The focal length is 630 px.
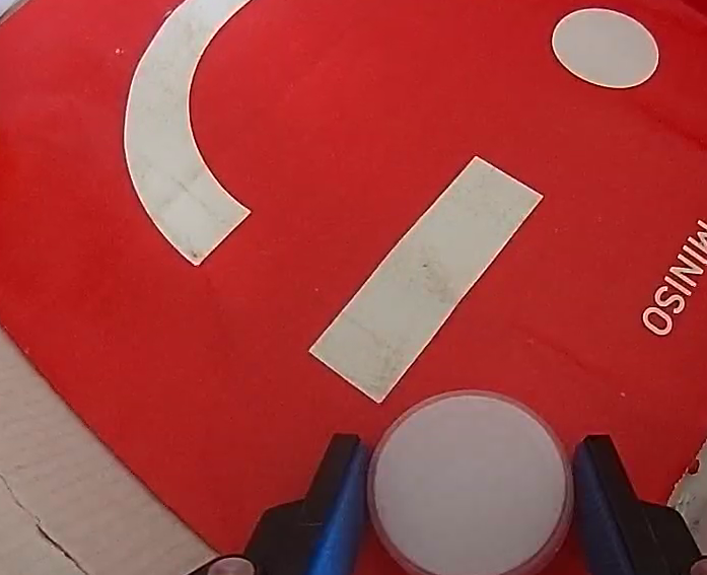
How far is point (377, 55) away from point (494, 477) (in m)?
0.11

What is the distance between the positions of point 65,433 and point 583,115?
14.5 cm

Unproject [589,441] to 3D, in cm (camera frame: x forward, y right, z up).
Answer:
(10.6, 4.2, -2.8)

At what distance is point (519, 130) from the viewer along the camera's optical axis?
146 mm

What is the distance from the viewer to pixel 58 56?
0.17 metres

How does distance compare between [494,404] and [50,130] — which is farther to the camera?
[50,130]

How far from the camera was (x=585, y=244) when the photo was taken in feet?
0.44

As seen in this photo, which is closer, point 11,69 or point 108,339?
point 108,339

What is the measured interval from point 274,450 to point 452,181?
7.3cm

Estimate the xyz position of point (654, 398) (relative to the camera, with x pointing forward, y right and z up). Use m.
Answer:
(0.120, 0.063, -0.024)

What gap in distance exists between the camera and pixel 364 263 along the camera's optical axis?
13.8 centimetres

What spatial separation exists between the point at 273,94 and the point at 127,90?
44mm

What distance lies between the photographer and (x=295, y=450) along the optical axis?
0.410 ft

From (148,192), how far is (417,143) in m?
0.07

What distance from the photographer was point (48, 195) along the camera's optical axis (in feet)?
0.51

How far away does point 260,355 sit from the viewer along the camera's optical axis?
0.438 feet

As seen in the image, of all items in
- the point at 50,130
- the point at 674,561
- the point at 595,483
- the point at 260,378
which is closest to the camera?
the point at 674,561

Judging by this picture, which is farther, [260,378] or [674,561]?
[260,378]

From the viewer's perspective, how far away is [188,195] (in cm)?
14.9

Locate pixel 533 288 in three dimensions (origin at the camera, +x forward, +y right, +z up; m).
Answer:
(0.132, 0.039, 0.000)

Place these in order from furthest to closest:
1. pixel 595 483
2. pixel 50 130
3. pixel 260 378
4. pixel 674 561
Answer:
pixel 50 130, pixel 260 378, pixel 595 483, pixel 674 561

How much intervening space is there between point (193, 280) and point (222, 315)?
0.46 inches

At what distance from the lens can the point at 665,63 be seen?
0.484 ft
